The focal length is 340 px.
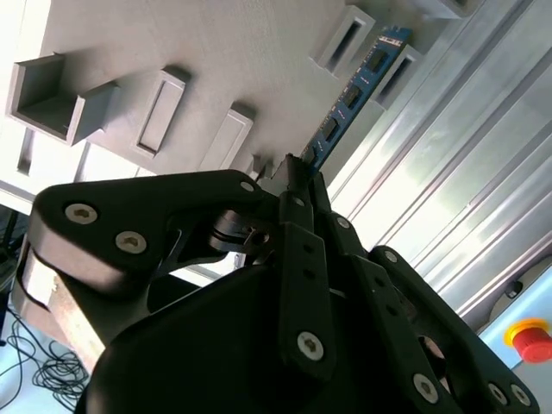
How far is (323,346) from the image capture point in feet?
0.226

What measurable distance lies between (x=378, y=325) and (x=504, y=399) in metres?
0.037

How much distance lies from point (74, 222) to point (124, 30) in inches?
6.87

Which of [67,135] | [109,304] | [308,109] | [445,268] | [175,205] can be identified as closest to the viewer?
[109,304]

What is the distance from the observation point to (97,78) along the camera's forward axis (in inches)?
8.54

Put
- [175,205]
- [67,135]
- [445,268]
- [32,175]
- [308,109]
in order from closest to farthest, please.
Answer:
[175,205] < [67,135] < [308,109] < [32,175] < [445,268]

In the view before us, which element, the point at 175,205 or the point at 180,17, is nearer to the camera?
the point at 175,205

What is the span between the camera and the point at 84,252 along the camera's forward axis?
6.9cm

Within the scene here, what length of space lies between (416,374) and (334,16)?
7.63 inches

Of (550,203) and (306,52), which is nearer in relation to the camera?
(306,52)

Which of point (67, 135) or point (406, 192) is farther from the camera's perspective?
point (406, 192)

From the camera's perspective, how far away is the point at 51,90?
8.38 inches

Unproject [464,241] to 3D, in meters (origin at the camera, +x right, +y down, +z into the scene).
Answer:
(0.161, 0.032, 0.288)

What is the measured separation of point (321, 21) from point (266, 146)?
0.277ft

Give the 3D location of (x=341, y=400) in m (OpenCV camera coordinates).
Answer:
(0.013, 0.038, 0.066)

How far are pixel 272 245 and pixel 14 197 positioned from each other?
0.265 metres

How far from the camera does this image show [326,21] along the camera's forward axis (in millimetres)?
200

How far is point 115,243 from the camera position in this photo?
0.241 ft

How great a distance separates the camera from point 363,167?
0.834 feet

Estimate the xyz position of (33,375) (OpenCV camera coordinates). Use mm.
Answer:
(-1081, 766, 1511)

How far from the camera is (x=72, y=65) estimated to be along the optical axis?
0.700 ft

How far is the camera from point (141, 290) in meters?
0.074

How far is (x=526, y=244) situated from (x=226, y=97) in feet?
0.907
